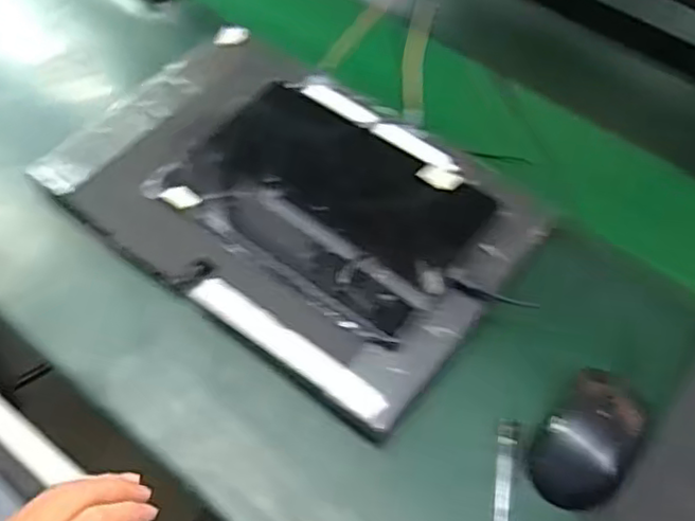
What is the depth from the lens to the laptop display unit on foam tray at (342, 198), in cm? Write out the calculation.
Edge pixels: (201, 140), (438, 299)
Physical size across the line of sight ~ 24.8 cm
Size in pixels = sqrt((438 - 201)**2 + (299 - 140)**2) = 285 px
Focal length ~ 690 px
Depth = focal length * physical size / size in pixels = 690 * 24.8 / 285 = 60.0 cm
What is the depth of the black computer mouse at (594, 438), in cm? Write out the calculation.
Edge pixels: (624, 381), (549, 503)
Physical size across the line of sight ~ 10.3 cm
Size in pixels = sqrt((624 - 549)**2 + (503 - 381)**2) = 143 px
Depth = focal length * physical size / size in pixels = 690 * 10.3 / 143 = 49.7 cm
